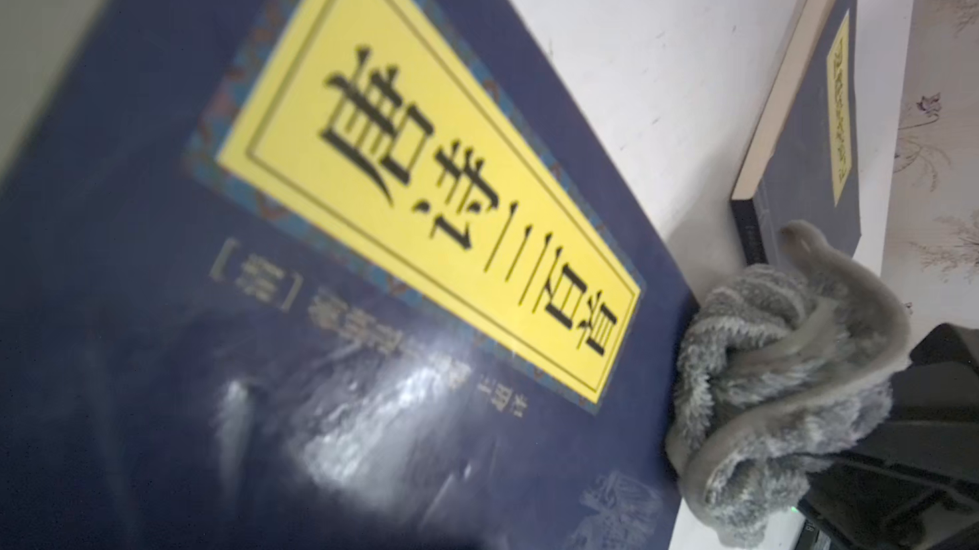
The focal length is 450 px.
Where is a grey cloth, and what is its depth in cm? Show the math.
Location: (796, 349)
Opposite edges: (700, 310), (839, 450)
Size in the image = sqrt((839 - 700)**2 + (450 - 310)**2) = 197 px
Actual size ~ 6.1 cm
Distance = focal length * actual size / size in the image = 450 * 6.1 / 197 = 13.9 cm
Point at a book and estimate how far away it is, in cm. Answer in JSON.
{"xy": [796, 182], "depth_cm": 20.1}
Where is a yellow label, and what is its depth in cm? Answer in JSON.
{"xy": [372, 137], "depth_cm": 6.3}
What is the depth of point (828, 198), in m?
0.248
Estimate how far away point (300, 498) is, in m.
0.068
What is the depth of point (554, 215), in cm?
9.2
